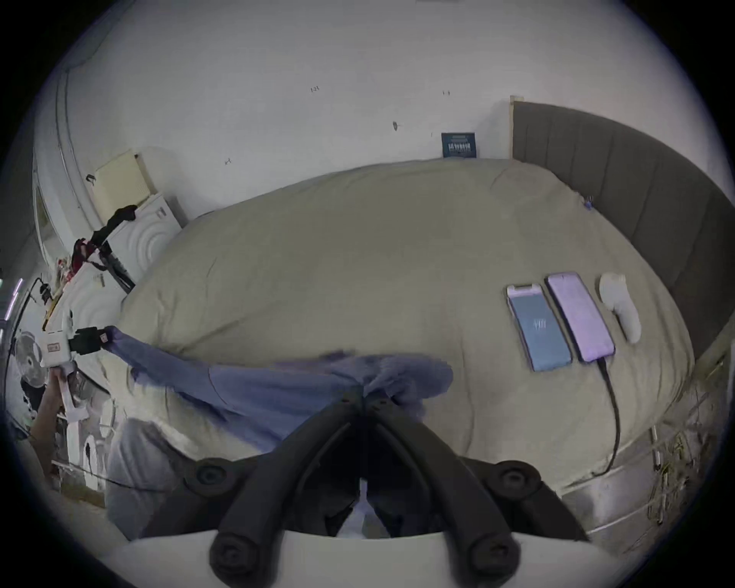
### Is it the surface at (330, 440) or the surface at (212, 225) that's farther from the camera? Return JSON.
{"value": "surface at (212, 225)"}

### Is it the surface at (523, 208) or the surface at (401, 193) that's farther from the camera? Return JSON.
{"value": "surface at (401, 193)"}

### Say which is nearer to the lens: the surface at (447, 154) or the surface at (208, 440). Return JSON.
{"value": "surface at (208, 440)"}

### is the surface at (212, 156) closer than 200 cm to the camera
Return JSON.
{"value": true}

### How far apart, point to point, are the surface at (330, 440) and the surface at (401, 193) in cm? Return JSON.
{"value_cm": 64.3}

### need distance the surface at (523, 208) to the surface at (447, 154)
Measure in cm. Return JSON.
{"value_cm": 70.4}

